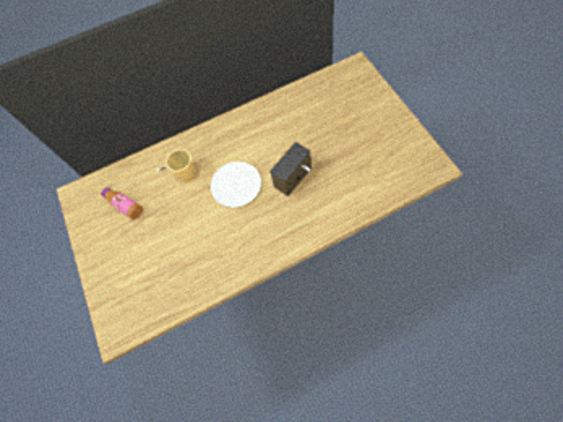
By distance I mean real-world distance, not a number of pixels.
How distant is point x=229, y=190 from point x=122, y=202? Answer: ~28.3cm.
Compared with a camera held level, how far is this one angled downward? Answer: ~66 degrees.
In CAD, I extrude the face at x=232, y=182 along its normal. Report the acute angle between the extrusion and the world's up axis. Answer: ~0 degrees.
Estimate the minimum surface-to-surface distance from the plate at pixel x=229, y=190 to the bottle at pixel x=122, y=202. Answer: ~18.8cm.
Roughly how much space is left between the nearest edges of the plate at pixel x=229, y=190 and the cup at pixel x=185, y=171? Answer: ~5.4cm.
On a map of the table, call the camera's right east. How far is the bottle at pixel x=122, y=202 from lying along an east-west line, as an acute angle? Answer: ~34 degrees.
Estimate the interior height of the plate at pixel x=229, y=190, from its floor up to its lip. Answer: ~1.0cm.
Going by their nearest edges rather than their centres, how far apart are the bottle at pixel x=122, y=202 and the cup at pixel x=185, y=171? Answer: ~12.1cm.
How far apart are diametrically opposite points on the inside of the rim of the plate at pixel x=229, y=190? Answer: ~13.4cm.
